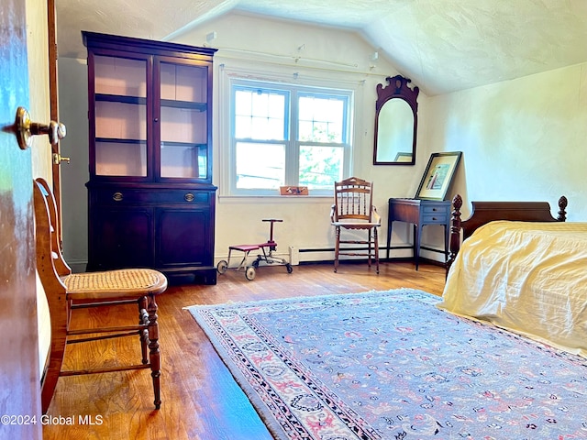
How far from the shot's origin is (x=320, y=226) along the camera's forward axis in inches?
195

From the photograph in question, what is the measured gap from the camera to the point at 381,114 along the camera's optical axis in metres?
5.11

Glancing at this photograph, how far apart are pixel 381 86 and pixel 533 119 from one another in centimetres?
173

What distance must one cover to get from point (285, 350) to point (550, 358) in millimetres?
1392

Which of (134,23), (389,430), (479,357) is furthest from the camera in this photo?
(134,23)

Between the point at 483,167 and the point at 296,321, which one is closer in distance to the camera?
the point at 296,321

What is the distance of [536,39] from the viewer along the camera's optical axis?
142 inches

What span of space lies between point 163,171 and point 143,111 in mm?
535

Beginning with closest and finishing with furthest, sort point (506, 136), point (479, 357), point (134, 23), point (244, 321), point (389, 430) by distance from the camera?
1. point (389, 430)
2. point (479, 357)
3. point (244, 321)
4. point (134, 23)
5. point (506, 136)

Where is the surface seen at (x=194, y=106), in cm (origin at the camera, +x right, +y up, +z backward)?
(-88, 101, -380)

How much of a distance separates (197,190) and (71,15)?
5.27ft

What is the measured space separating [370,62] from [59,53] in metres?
3.23

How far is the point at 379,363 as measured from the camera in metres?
2.13

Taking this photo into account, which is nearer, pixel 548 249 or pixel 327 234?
pixel 548 249

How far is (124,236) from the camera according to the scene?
11.5ft

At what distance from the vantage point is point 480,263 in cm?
288

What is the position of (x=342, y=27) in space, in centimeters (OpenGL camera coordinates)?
(54, 213, -468)

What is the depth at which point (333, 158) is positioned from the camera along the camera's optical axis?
5.03 m

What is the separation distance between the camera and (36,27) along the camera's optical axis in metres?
1.82

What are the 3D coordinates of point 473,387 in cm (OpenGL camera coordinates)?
(80, -75, -189)

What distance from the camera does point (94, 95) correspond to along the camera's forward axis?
3.41m

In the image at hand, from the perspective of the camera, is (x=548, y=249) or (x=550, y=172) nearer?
(x=548, y=249)

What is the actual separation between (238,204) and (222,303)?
5.24ft
